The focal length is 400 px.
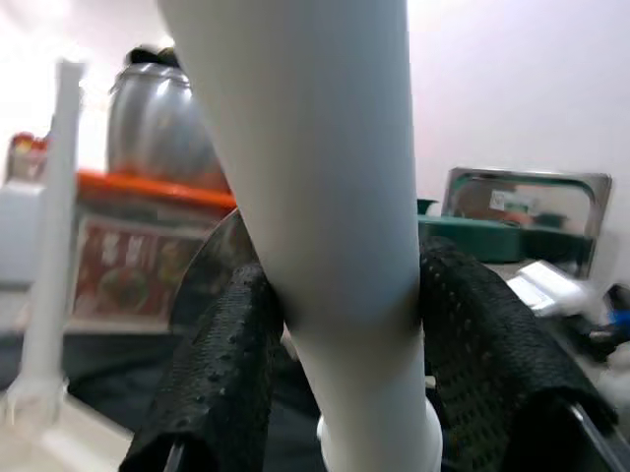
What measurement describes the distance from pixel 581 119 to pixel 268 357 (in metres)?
1.038

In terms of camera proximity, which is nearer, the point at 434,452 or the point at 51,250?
the point at 434,452

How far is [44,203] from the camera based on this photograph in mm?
423

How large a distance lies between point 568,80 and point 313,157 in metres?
1.072

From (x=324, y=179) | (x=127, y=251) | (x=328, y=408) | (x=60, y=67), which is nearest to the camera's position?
(x=324, y=179)

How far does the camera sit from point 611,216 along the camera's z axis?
32.63 inches

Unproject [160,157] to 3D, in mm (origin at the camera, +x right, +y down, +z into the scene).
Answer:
(-311, -154, 787)

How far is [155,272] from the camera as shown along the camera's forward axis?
2.531 feet

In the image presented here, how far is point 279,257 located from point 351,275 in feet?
0.045

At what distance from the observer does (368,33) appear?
5.6 cm

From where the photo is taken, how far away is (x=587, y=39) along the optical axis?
2.901 ft

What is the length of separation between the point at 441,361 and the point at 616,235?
3.143ft

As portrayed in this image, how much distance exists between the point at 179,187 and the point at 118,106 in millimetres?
195

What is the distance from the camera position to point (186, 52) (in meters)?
0.060

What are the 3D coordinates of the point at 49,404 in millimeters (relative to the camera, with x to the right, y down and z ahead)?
(-285, 179, 422)

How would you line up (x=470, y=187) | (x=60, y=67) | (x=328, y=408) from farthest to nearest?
(x=470, y=187)
(x=60, y=67)
(x=328, y=408)

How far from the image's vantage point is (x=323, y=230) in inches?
2.66

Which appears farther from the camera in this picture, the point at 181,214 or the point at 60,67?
the point at 181,214

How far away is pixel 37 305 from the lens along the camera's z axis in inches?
16.84

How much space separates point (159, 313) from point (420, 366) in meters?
0.763

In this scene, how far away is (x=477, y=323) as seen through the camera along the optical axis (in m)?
0.063

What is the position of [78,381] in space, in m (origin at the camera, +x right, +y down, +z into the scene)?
(-0.300, 0.181, 0.497)

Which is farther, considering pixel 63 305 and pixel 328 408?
pixel 63 305
